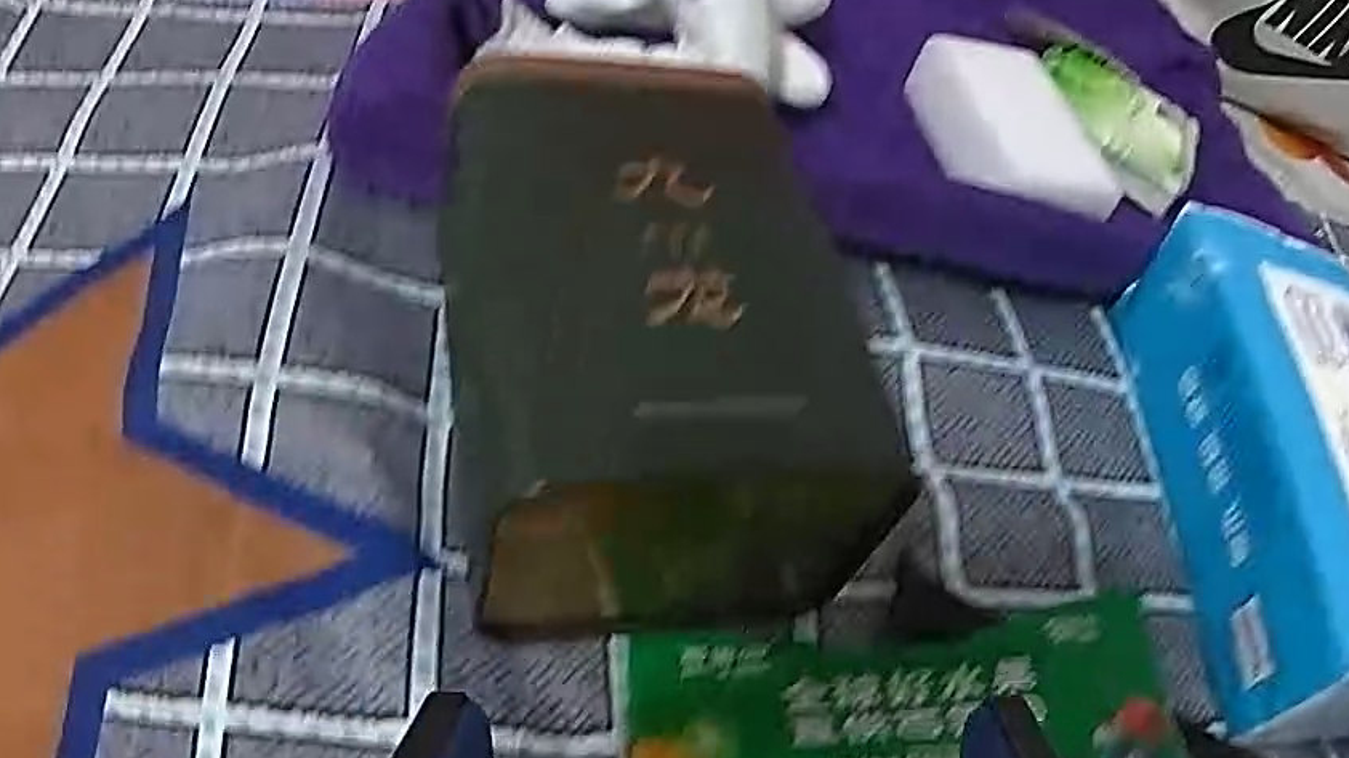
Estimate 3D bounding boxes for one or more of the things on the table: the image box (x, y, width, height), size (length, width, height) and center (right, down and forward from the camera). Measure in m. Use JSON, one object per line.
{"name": "dark green box", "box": [442, 56, 474, 580], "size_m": [0.115, 0.079, 0.061], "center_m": [-0.011, -0.008, 0.214]}

